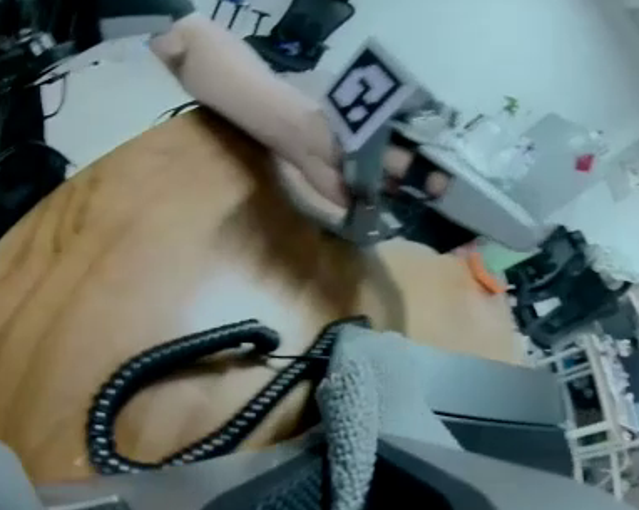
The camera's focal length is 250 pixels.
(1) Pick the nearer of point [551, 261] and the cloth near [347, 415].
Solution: The cloth near [347, 415] is closer to the camera.
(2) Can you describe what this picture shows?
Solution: A tilted, slightly blurry view of a room shows a wooden tabletop with a looped black-and-white cord and some grey cloth near the camera, while a person's hand holds a device bearing a black-and-white square marker.
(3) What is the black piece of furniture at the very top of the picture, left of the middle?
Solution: An office chair
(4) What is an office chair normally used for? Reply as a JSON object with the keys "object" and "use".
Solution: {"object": "office chair", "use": "sitting on, usually while working at a desk"}
